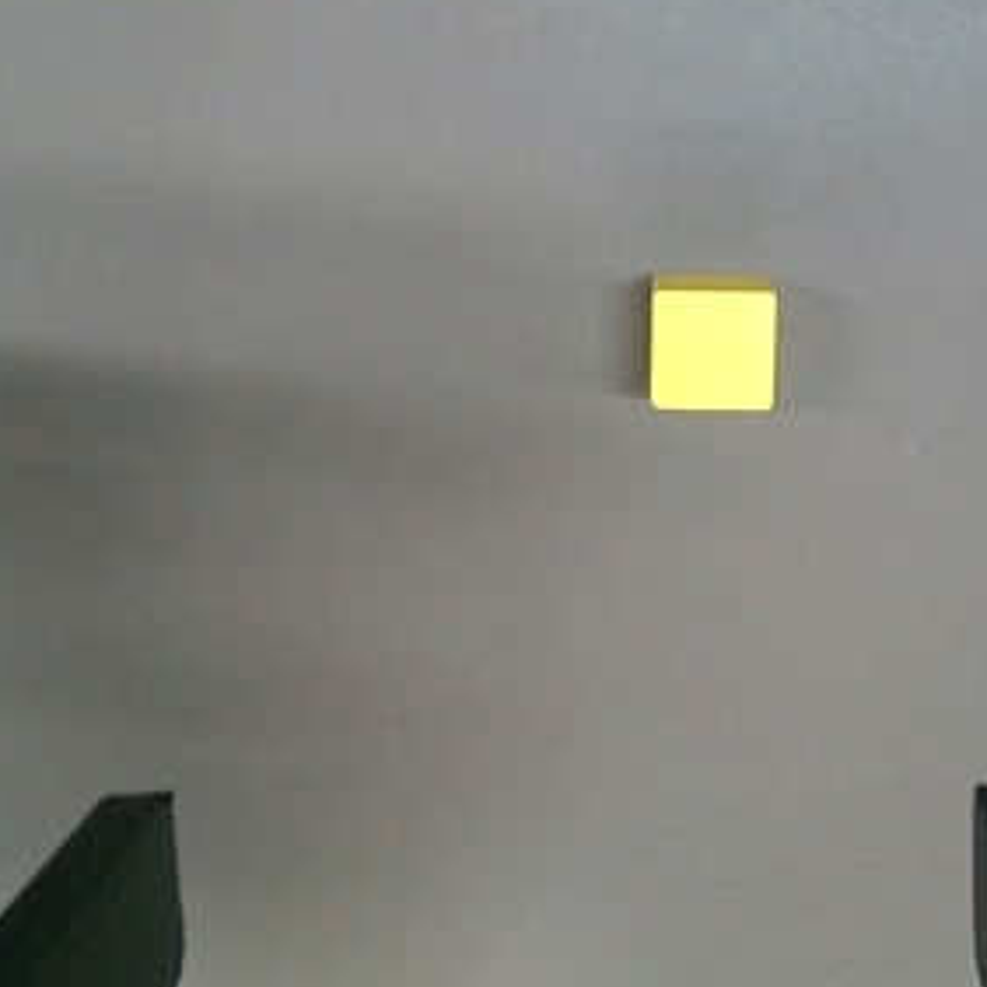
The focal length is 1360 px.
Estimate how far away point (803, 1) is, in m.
0.567
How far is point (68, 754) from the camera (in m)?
0.619
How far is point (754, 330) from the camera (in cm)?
55.0
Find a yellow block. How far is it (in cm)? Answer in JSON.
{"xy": [715, 323], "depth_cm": 55.1}
